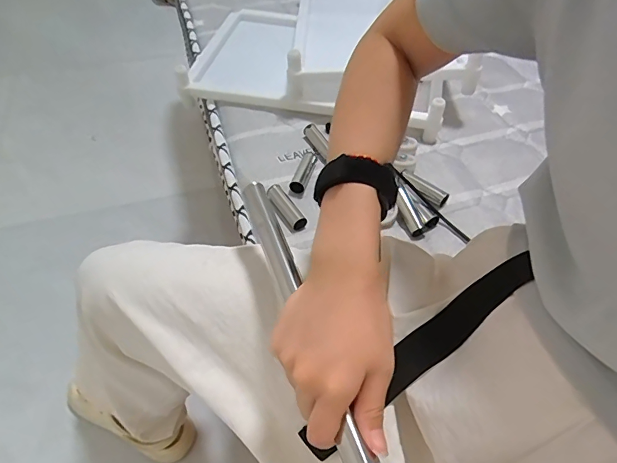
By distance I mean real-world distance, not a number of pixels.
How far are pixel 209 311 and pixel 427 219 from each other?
319 millimetres

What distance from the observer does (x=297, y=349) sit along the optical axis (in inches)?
11.03

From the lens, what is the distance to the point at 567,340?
0.875ft

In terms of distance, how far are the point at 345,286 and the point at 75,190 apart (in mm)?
1613

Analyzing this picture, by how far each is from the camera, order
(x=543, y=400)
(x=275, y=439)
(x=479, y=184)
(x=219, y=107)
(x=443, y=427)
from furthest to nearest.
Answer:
(x=219, y=107), (x=479, y=184), (x=275, y=439), (x=443, y=427), (x=543, y=400)

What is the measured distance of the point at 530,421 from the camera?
0.863ft

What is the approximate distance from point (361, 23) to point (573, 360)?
0.88m

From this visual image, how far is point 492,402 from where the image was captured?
283 mm

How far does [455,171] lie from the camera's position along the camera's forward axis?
673mm

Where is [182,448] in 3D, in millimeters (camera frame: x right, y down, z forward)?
(-221, 380, 750)

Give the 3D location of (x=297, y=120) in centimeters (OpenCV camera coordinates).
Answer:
(-1.9, -18.4, 72.8)

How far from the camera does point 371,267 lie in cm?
29.6

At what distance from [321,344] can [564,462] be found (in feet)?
0.51

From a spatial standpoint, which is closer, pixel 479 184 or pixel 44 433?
pixel 479 184

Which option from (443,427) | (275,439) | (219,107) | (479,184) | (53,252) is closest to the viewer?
(443,427)

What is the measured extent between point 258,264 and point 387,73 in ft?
0.69

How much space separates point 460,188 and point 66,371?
2.691ft

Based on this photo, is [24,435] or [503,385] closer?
[503,385]

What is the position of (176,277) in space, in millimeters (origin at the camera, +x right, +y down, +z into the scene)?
(-129, 45, 423)

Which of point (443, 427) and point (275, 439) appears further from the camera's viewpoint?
point (275, 439)

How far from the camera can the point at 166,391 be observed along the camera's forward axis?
570 mm

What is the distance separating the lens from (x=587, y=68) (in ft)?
0.73

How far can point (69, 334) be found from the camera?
0.92 metres
